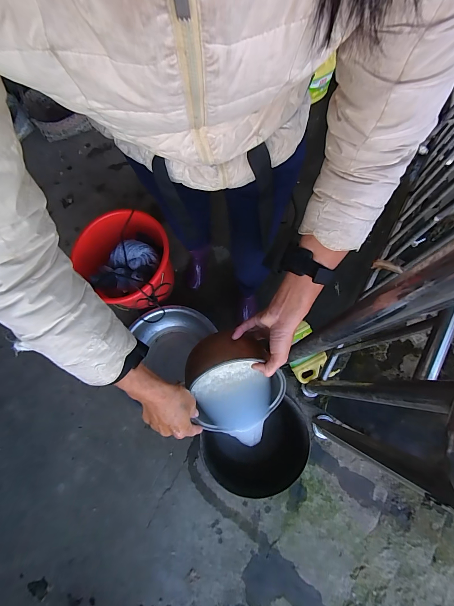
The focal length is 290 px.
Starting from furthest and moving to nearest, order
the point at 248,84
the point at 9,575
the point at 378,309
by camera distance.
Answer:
the point at 9,575 > the point at 378,309 > the point at 248,84

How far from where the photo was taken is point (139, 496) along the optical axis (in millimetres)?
1100

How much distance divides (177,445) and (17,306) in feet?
3.528

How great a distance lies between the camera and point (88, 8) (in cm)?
12.6

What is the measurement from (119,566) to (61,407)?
2.078 feet

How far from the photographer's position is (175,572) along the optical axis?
3.458 feet

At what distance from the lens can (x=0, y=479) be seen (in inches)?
46.66

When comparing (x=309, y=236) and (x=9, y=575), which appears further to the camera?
(x=9, y=575)

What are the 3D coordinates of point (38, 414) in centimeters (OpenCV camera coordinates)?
(-81.1, 47.9, 122.4)

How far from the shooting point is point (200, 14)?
13.1 cm

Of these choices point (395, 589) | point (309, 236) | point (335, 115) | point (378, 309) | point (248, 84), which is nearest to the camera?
point (248, 84)

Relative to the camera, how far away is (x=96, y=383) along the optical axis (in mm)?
330

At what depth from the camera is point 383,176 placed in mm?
301

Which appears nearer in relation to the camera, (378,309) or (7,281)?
(7,281)

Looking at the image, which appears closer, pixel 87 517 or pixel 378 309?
pixel 378 309

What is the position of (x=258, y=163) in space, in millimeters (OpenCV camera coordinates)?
(47, -204, 419)

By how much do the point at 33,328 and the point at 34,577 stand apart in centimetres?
137.2

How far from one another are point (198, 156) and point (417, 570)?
6.544 ft

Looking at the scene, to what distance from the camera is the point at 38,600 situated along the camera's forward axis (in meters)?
1.045

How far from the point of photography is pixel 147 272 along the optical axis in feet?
3.631

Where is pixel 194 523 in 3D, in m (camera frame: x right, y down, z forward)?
(-0.125, 0.842, 1.092)

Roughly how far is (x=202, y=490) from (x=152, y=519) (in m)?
0.209

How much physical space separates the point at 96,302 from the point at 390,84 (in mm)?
338
